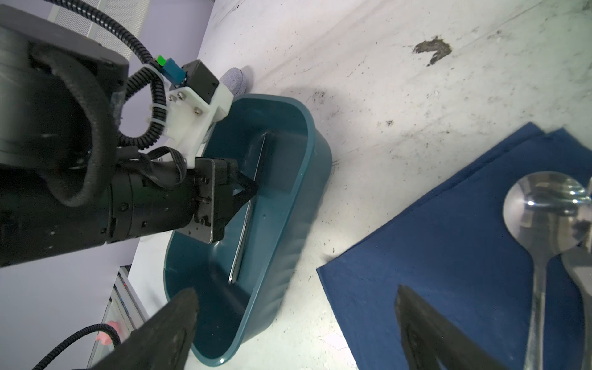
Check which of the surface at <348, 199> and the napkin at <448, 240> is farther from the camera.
The surface at <348, 199>, I'd say.
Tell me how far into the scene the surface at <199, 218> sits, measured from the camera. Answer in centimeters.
Looks like 17.8 centimetres.
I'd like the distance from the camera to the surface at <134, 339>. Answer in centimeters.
6.5 centimetres.
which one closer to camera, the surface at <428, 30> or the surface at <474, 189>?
Looks like the surface at <474, 189>.
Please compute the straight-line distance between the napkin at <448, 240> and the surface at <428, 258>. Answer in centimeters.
That's roughly 1.9 centimetres.
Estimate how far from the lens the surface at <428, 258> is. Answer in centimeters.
Maybe 15.8 centimetres.
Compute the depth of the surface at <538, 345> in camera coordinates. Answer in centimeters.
It's 11.9 centimetres away.
